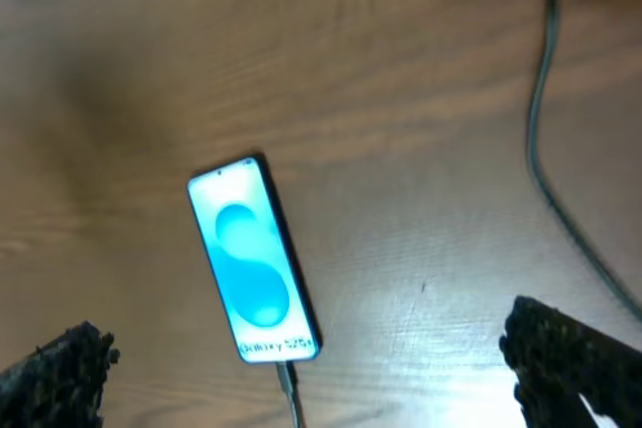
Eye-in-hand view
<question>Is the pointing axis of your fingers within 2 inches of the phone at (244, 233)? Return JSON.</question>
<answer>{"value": false}</answer>
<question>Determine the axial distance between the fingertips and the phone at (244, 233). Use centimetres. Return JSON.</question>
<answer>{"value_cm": 21.0}</answer>
